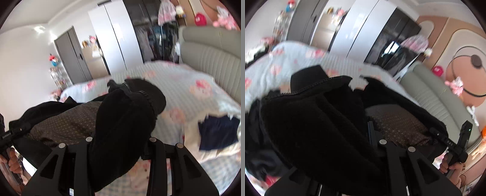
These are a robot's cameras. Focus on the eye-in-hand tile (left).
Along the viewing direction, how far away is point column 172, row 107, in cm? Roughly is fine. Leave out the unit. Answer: 51
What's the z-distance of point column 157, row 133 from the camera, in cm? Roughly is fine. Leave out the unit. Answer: 42
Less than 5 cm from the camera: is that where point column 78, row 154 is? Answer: no
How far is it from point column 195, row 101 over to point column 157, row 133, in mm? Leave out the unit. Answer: 331
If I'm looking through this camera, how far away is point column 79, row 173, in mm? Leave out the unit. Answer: 44
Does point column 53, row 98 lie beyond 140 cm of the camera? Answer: yes
